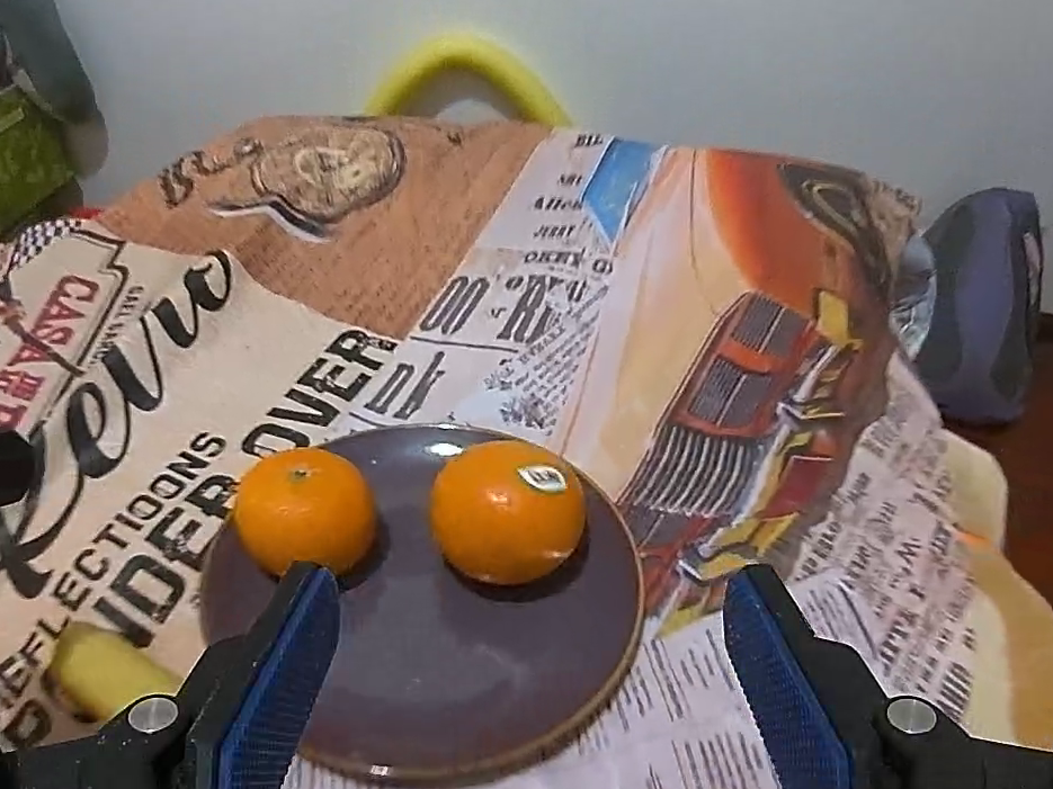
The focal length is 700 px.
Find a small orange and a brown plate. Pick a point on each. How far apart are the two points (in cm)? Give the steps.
Small orange: at (506, 511), depth ≈ 28.5 cm
Brown plate: at (456, 679), depth ≈ 27.1 cm
Gap across the image ≈ 7.2 cm
Depth gap = 28.5 - 27.1 = 1.4 cm
Straight-line distance = √(gap across the image² + depth gap²) = √(7.2² + 1.4²) = 7.3 cm
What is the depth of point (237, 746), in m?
0.070
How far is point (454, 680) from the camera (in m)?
0.270
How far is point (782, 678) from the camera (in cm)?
8.6
